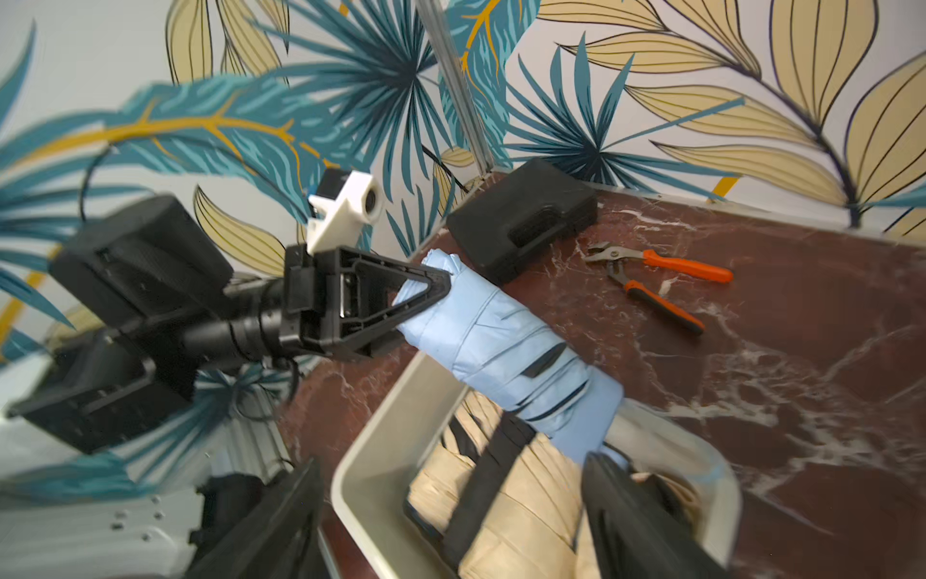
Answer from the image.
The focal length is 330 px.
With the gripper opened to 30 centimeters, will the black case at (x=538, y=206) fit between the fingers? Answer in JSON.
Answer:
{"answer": true}
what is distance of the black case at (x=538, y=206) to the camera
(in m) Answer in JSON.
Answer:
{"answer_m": 0.577}
